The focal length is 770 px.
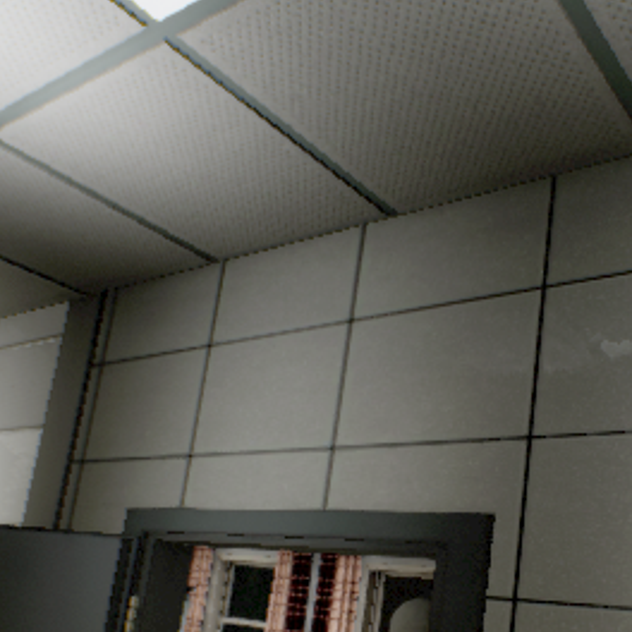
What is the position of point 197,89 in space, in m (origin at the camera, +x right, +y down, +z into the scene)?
(-0.31, -0.62, 2.54)

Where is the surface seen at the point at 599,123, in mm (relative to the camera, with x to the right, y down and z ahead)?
(817, -539, 2231)

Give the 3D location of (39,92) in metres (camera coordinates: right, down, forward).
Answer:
(-0.79, -0.63, 2.76)

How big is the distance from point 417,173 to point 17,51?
117 cm

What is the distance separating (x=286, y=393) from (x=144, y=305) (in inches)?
47.1

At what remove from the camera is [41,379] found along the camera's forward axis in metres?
4.45

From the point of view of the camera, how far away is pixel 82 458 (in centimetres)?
391

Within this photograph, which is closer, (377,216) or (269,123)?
(269,123)

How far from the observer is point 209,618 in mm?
10284

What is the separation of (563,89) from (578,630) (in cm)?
147

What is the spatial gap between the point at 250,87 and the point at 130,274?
1.71 m

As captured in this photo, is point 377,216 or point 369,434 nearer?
point 369,434

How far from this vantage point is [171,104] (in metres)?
2.64

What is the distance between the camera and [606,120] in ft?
7.26

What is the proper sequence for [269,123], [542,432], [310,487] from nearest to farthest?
[542,432]
[269,123]
[310,487]

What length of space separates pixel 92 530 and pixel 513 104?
262 cm

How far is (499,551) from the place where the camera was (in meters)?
2.13

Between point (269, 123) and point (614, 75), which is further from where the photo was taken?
point (269, 123)

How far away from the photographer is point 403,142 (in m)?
2.54

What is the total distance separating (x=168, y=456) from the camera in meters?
3.44

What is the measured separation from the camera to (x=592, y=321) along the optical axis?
221cm

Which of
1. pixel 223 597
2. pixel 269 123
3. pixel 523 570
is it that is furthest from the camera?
pixel 223 597

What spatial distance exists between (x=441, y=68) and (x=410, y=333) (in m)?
0.88
